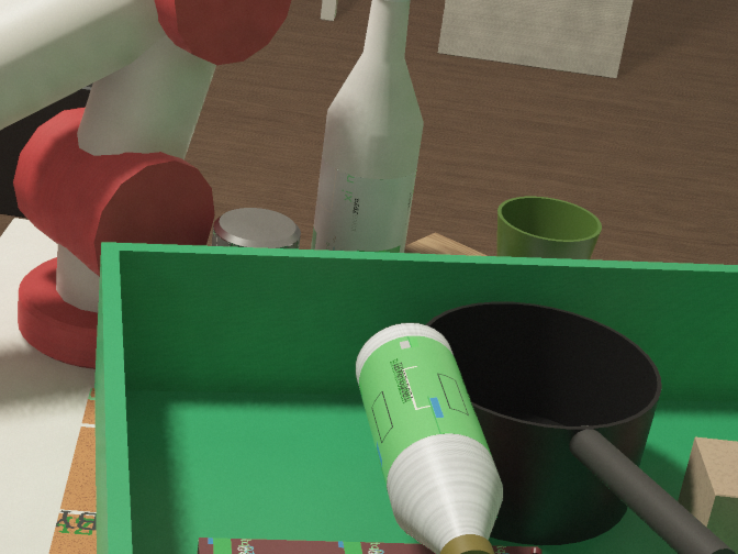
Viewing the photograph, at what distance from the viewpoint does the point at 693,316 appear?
1157mm

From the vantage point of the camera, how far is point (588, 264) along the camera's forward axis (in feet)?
3.686

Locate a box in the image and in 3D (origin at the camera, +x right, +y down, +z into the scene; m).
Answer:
[734,495], at (0.239, 0.142, 0.974)

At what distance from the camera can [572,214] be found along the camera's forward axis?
129.3 centimetres

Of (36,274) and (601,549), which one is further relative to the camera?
(36,274)

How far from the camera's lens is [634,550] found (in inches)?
39.61

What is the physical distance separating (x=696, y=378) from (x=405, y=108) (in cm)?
31.8

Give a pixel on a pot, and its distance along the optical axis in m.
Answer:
(566, 389), 1.119 m

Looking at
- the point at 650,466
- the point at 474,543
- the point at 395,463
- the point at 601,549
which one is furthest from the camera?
the point at 650,466

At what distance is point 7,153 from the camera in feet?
9.493

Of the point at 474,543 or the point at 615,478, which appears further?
the point at 615,478

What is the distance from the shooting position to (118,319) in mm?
960

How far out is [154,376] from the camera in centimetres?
110.1

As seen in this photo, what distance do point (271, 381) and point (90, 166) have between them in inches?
8.30

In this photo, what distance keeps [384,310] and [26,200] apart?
0.289 metres

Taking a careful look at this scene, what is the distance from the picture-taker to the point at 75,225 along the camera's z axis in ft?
3.549

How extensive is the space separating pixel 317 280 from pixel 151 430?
0.163 meters

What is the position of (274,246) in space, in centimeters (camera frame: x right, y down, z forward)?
(-7.0, -2.2, 108.6)

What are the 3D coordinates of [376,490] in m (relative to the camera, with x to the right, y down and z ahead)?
(0.005, 0.149, 1.029)
